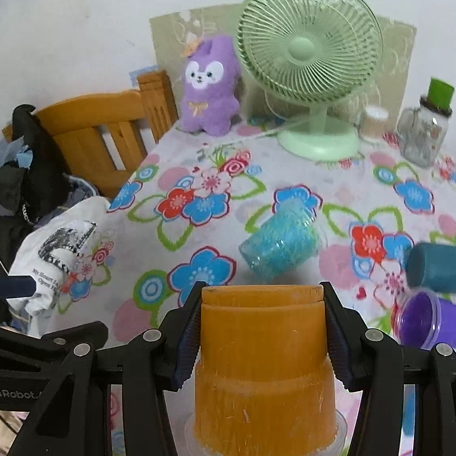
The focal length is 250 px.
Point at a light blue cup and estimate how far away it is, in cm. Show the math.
Position in the image: (281, 242)
Edge pixels: (266, 220), (298, 267)
Size in the image = sqrt((298 - 266)**2 + (267 - 220)**2) = 57 px
Real size ~ 6.2 cm
Depth = focal length * real size / size in the image = 250 * 6.2 / 57 = 27.2 cm
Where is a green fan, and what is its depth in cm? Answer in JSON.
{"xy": [309, 68], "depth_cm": 28.3}
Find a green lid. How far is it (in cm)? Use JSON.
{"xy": [440, 93], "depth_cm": 31.7}
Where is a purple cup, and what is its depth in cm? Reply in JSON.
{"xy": [437, 322], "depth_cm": 17.1}
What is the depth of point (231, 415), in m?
0.071
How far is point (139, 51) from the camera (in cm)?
44.7
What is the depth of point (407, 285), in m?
0.272
